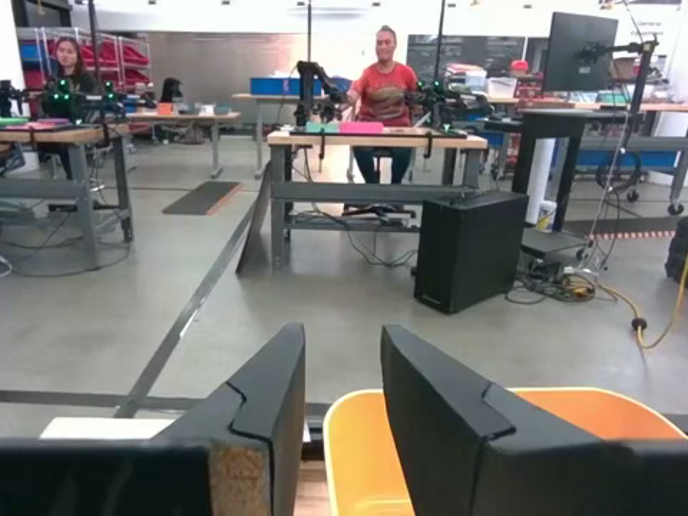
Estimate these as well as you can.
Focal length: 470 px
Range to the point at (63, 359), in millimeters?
1850
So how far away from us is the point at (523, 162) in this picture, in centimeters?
305
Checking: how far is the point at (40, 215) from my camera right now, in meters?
3.47
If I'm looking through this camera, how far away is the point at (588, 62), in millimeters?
2876
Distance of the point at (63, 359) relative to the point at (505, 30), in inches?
206
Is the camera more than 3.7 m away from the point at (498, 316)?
nope
